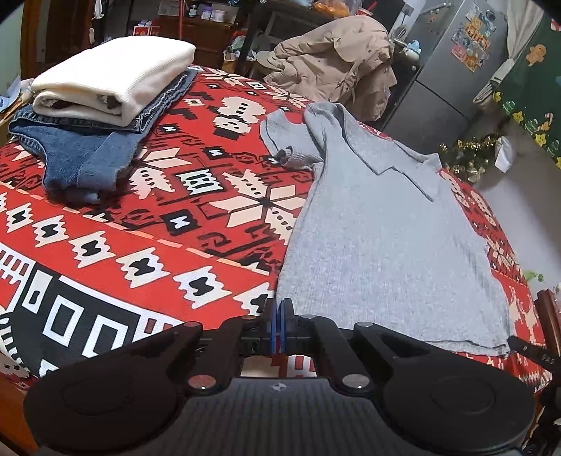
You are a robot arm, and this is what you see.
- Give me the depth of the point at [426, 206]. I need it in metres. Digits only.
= 0.372
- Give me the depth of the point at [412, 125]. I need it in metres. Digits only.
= 1.383
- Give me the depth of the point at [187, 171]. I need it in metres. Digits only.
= 0.232
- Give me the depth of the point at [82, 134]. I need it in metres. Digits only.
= 0.188
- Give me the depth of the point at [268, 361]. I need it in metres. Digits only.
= 0.157
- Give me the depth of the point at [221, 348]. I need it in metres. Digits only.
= 0.079
